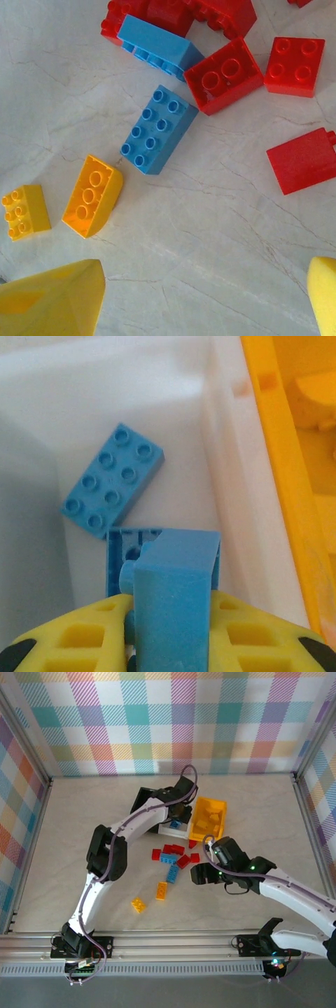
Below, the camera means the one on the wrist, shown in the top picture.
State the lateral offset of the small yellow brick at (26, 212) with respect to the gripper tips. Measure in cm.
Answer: 17 to the left
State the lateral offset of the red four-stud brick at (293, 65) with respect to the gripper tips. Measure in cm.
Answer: 6 to the right
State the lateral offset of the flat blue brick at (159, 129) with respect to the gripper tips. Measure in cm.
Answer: 3 to the left
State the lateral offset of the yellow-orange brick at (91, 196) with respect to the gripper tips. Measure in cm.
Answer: 9 to the left
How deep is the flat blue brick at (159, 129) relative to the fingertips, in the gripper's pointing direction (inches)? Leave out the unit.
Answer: 5
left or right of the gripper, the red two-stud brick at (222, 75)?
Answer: right
